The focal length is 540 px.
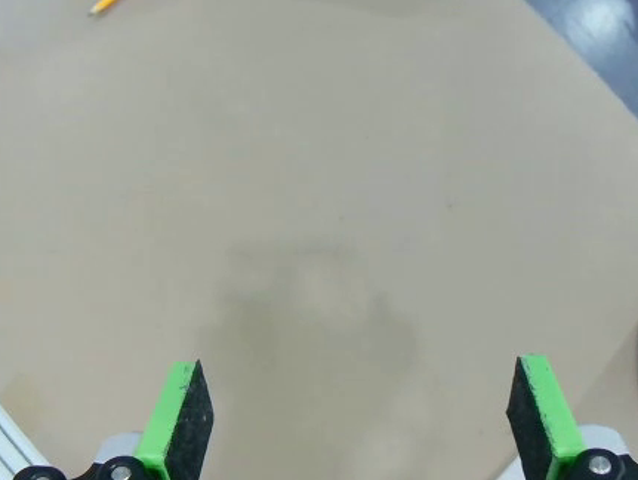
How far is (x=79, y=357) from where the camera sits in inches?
15.65

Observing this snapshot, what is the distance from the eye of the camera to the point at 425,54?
0.44 metres

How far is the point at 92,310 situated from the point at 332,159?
228mm

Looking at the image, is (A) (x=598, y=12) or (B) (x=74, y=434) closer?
(B) (x=74, y=434)

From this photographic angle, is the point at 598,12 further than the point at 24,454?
Yes

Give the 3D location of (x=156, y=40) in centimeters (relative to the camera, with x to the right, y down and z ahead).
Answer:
(-14.3, -17.0, 42.9)

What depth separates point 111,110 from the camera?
42.0 centimetres

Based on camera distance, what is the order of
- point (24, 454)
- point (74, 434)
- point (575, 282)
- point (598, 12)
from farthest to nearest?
point (598, 12), point (24, 454), point (575, 282), point (74, 434)

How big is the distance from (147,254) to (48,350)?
11.8cm

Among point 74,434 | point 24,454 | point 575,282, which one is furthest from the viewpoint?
point 24,454

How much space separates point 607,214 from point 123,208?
417 mm

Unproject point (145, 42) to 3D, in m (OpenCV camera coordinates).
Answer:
(-0.153, -0.169, 0.428)

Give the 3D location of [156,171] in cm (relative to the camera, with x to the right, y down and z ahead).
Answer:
(-13.1, -5.4, 41.7)

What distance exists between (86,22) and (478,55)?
35.6 centimetres

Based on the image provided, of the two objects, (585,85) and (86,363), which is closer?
(86,363)

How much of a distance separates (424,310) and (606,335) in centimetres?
17.2

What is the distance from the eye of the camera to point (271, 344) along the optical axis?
0.41 meters

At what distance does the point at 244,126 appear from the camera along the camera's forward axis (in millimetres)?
425

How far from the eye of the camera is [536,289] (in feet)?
1.39

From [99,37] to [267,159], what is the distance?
0.629 ft

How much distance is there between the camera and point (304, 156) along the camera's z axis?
1.395 feet

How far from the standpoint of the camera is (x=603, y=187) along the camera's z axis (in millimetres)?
438

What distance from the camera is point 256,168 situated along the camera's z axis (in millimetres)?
422
